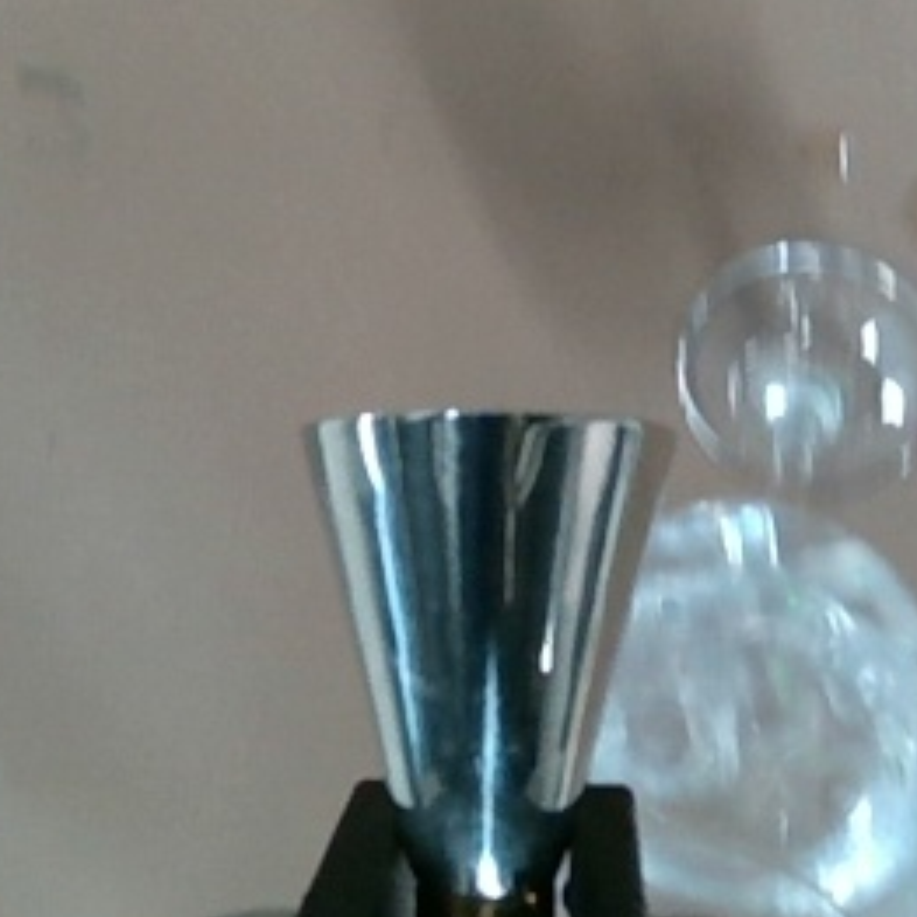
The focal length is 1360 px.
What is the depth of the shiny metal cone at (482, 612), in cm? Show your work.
True span ≈ 5.0 cm
Opposite edges: (470, 897), (491, 415)
Apparent span = √((491 − 470)² + (897 − 415)²) = 482 px
Distance from the camera = focal length × true span / apparent span = 1360 × 5.0 / 482 = 14.1 cm
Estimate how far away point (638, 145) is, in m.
0.34
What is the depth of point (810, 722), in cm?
23.2
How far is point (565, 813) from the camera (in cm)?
14.0
